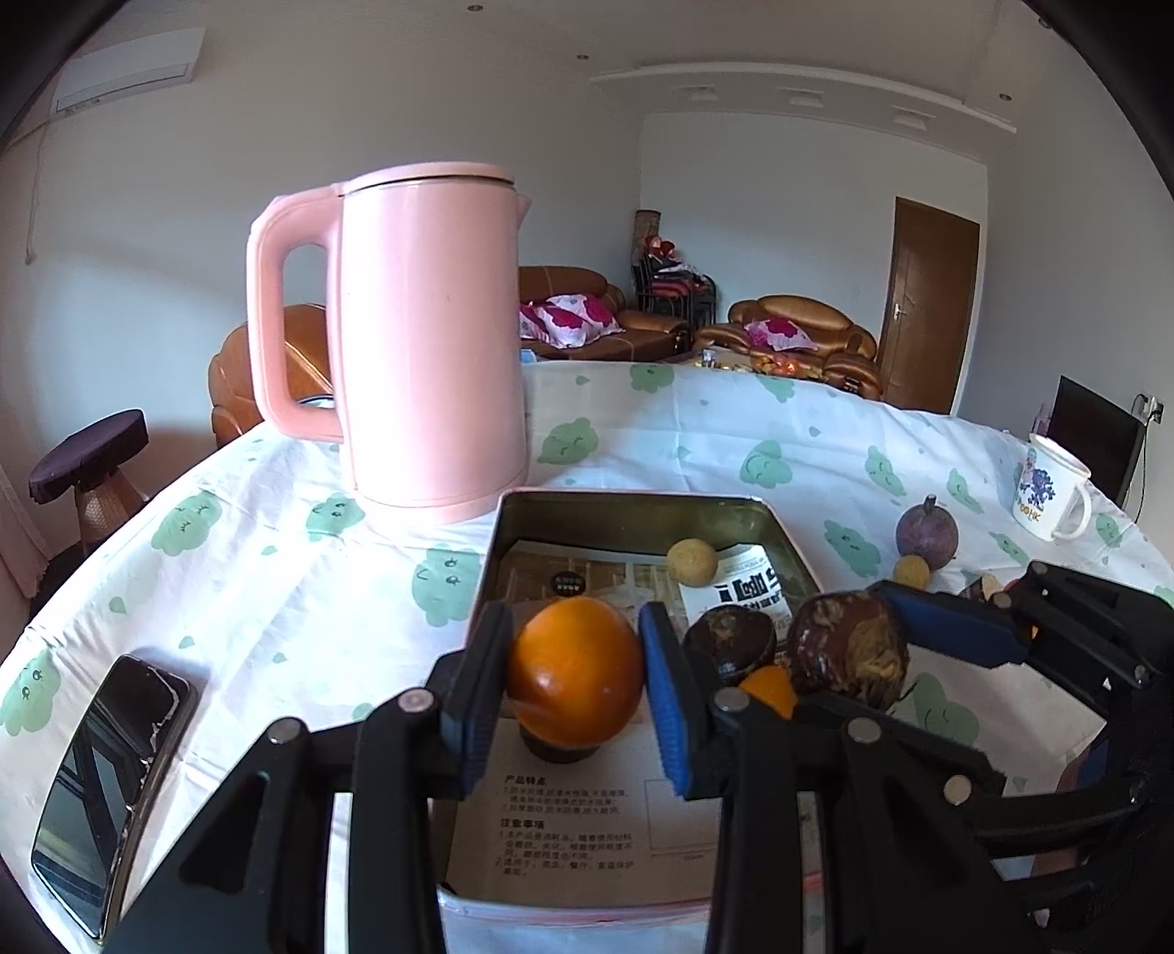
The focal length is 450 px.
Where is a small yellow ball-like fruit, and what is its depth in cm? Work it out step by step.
Location: (692, 562)
Opposite edges: (692, 538), (692, 587)
Size in pixels = 587 - 538 = 49 px
Actual size ~ 2.7 cm
Distance = focal length * actual size / size in pixels = 450 * 2.7 / 49 = 24.8 cm
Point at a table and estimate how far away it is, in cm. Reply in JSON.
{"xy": [243, 588], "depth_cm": 21.4}
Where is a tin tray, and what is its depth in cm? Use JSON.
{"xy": [637, 507], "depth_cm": 24.6}
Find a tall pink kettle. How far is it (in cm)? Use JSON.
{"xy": [434, 338], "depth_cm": 24.0}
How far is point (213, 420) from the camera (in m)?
1.53
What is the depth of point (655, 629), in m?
0.10
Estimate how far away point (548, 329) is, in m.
2.50
